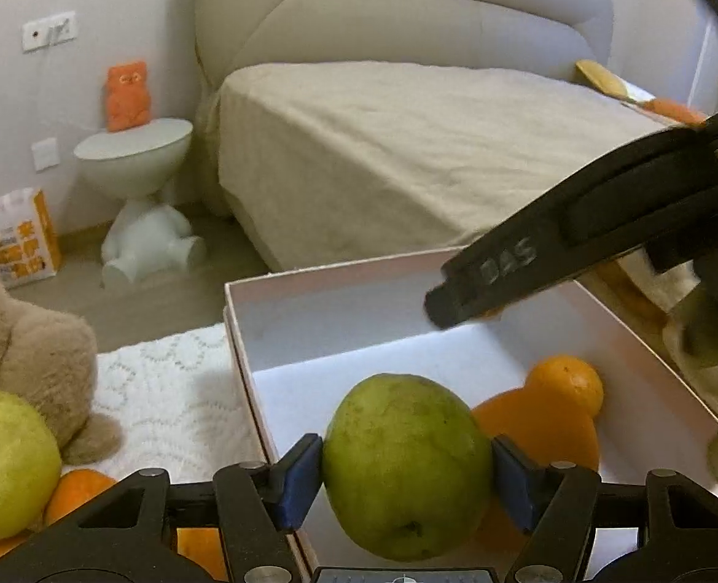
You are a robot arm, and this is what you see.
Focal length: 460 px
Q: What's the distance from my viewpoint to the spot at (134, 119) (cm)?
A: around 116.8 cm
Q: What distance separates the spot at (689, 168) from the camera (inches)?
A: around 2.7 in
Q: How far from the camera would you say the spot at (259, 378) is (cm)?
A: around 25.9 cm
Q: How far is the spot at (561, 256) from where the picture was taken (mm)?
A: around 91 mm
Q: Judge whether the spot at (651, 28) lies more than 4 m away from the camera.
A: no
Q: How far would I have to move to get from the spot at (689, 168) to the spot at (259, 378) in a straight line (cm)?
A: around 23.7 cm
